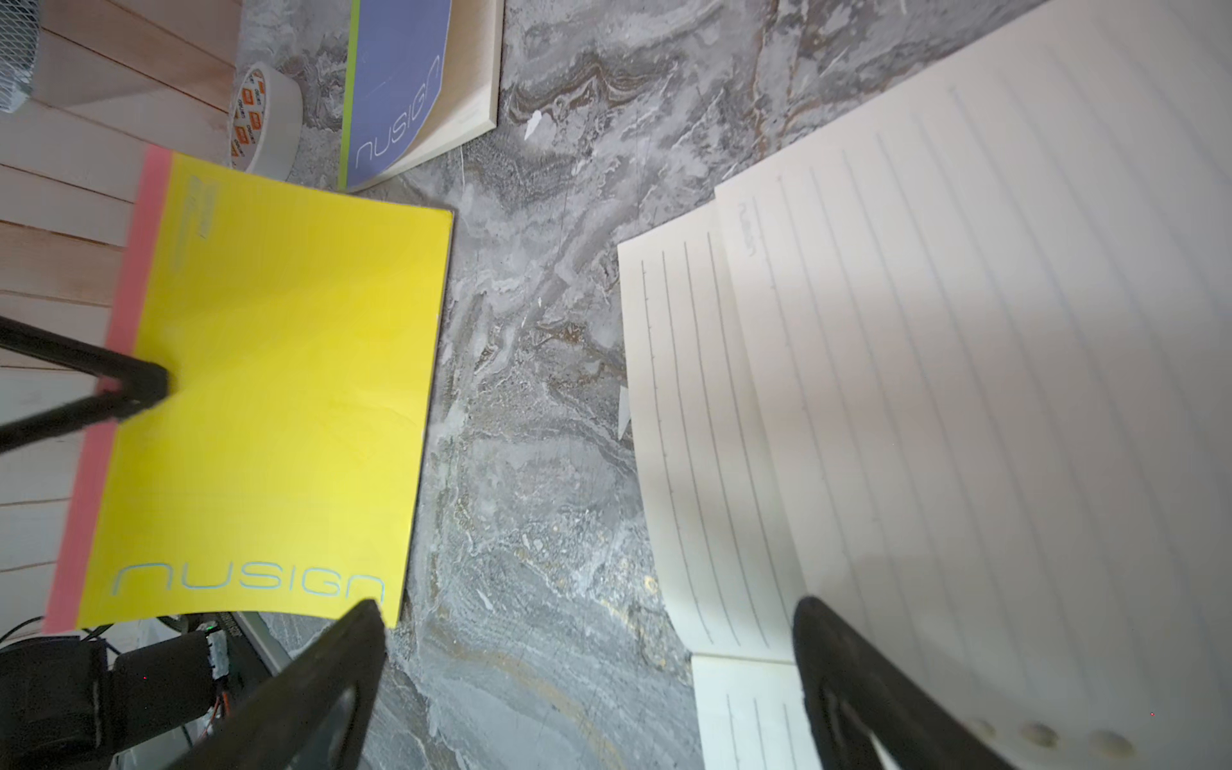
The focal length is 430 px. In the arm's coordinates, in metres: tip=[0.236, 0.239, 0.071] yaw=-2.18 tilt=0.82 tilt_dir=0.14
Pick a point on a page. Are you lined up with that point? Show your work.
Page: pixel (716, 522)
Where the gripper would land if lowered straight down: (700, 559)
Gap right in the picture: about 0.006 m
Gap up in the picture: about 0.011 m
Picture right, in the arm's axes = (cos(yaw), sin(yaw)) = (cos(-2.18), sin(-2.18)) = (-0.572, -0.820)
Picture up, in the arm's axes = (-sin(yaw), cos(yaw)) = (0.820, -0.572)
Move = gap right * picture right + gap up * picture up = 0.006 * (-0.572, -0.820) + 0.011 * (0.820, -0.572) = (0.006, -0.011) m
Goal = tip + move = (0.236, 0.239) + (0.006, -0.011) = (0.242, 0.228) m
Length of the move = sqrt(0.006^2 + (-0.011)^2) = 0.013 m
Lined up (within 0.02 m)? 0.013 < 0.02, so yes
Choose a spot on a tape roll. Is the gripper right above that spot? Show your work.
Tape roll: pixel (267, 105)
Where the gripper would land if lowered straight down: (700, 559)
Gap right in the picture: about -0.344 m
Gap up in the picture: about 0.277 m
Picture right, in the arm's axes = (cos(yaw), sin(yaw)) = (cos(-2.18), sin(-2.18)) = (-0.572, -0.820)
Picture up, in the arm's axes = (-sin(yaw), cos(yaw)) = (0.820, -0.572)
Move = gap right * picture right + gap up * picture up = -0.344 * (-0.572, -0.820) + 0.277 * (0.820, -0.572) = (0.424, 0.124) m
Goal = tip + move = (0.236, 0.239) + (0.424, 0.124) = (0.660, 0.363) m
Length of the move = sqrt(0.424^2 + 0.124^2) = 0.442 m
Lined up (within 0.02 m)? 0.442 >= 0.02, so no
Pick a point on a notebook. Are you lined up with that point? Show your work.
Notebook: pixel (246, 493)
Where the gripper would land if lowered straight down: (700, 559)
Gap right in the picture: about -0.207 m
Gap up in the picture: about 0.008 m
Picture right, in the arm's axes = (cos(yaw), sin(yaw)) = (cos(-2.18), sin(-2.18)) = (-0.572, -0.820)
Picture up, in the arm's axes = (-sin(yaw), cos(yaw)) = (0.820, -0.572)
Move = gap right * picture right + gap up * picture up = -0.207 * (-0.572, -0.820) + 0.008 * (0.820, -0.572) = (0.125, 0.165) m
Goal = tip + move = (0.236, 0.239) + (0.125, 0.165) = (0.361, 0.404) m
Length of the move = sqrt(0.125^2 + 0.165^2) = 0.207 m
Lined up (within 0.02 m)? 0.207 >= 0.02, so no
